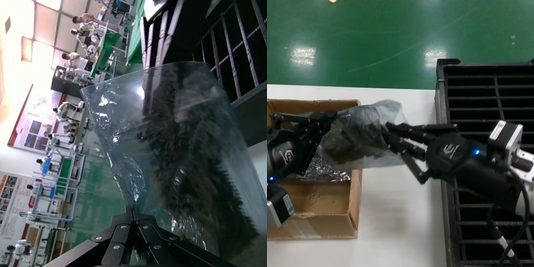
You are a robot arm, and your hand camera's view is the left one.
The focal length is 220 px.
Measure how much further back pixel column 38, row 34 is relative to pixel column 207, row 145. Report lengths in feet.
approximately 24.6 feet
For this image, determine the depth of pixel column 8, row 106. Report lengths in feet.
approximately 25.2 feet
Along the viewing direction, how far away is the bag at column 186, row 167 (feet)?
approximately 0.7 feet
So how far away from us is pixel column 29, row 126 in this picture (feet)?
approximately 25.3 feet
